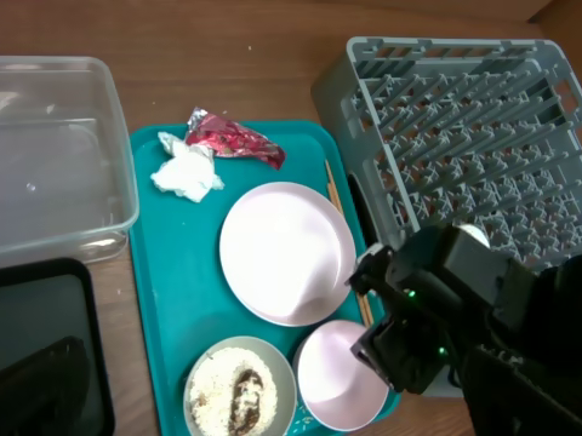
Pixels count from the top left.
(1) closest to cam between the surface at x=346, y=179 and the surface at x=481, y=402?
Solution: The surface at x=481, y=402, by the look of it.
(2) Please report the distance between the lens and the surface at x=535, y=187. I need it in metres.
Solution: Looks like 0.724 meters.
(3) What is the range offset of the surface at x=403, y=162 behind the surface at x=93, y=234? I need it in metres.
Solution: The surface at x=403, y=162 sits 0.283 meters further back.
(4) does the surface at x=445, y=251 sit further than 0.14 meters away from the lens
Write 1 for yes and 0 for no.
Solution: 1
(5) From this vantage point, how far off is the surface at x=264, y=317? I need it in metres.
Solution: Roughly 0.465 meters from the viewpoint.
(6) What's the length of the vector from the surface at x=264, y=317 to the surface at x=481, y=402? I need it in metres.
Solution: I'd say 0.390 meters.
